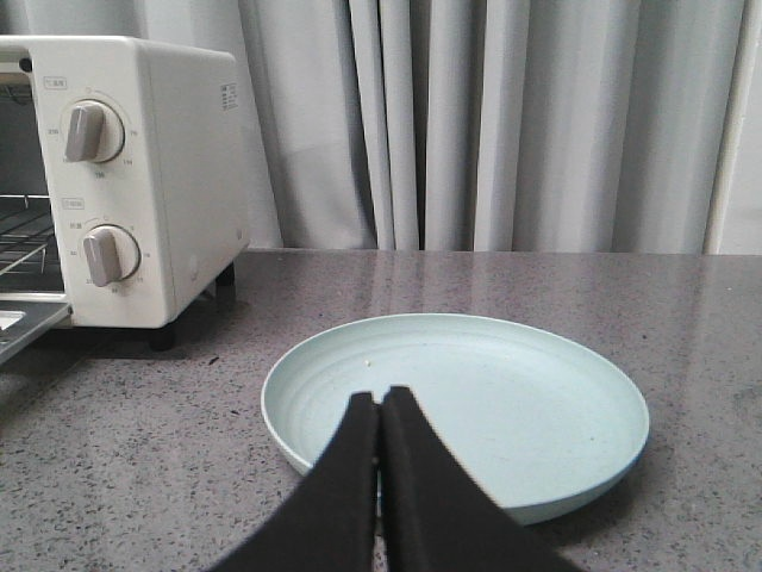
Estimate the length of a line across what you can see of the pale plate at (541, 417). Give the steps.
True size ≈ 19.3 cm
Edges: (273, 367), (641, 450)
Apparent size = sqrt((641 - 273)^2 + (450 - 367)^2) = 377 px
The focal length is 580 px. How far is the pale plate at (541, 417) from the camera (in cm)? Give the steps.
Distance from the camera = focal length * true size / apparent size = 580 * 19.3 / 377 = 29.7 cm
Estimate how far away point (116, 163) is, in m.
0.349
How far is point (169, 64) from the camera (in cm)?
37.3
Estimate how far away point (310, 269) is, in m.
0.594
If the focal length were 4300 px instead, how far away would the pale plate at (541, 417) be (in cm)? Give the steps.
Distance from the camera = focal length * true size / apparent size = 4300 * 19.3 / 377 = 220.1 cm
